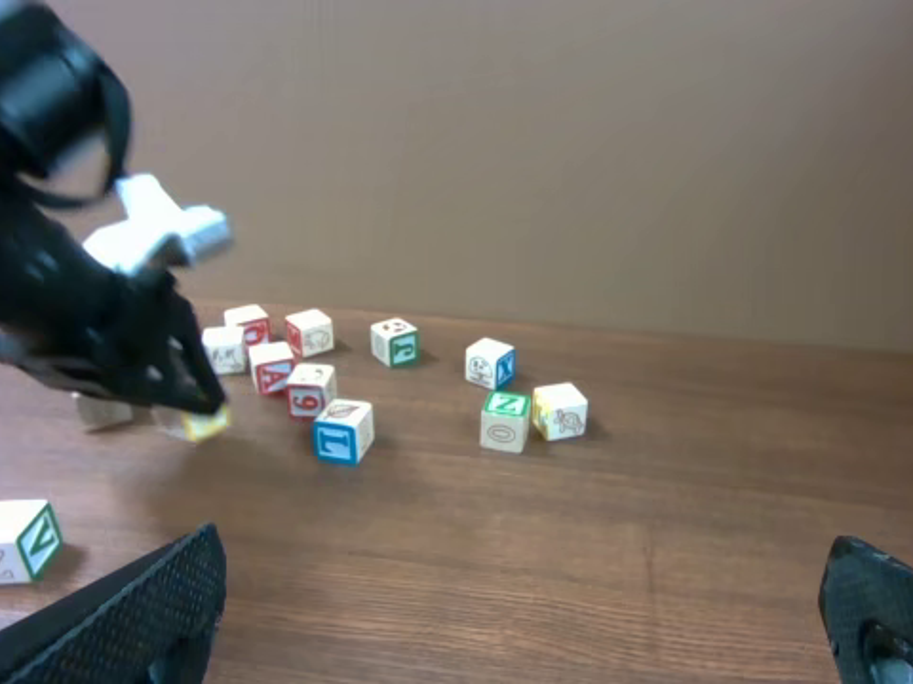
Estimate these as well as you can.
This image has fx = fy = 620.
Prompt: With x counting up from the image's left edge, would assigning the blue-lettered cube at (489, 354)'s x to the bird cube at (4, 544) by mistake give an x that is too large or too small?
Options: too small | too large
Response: too large

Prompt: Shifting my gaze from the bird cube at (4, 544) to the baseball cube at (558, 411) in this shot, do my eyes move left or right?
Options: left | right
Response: right

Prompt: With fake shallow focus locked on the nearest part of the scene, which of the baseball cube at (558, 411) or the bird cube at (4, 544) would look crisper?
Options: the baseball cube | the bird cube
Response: the bird cube

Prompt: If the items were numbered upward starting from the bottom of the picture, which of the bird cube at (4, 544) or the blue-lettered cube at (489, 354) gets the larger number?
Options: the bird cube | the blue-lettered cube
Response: the blue-lettered cube

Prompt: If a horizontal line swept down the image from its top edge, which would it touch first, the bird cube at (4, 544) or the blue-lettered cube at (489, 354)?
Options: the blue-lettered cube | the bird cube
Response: the blue-lettered cube

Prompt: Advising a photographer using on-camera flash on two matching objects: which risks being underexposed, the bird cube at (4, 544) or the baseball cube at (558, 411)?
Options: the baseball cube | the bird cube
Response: the baseball cube

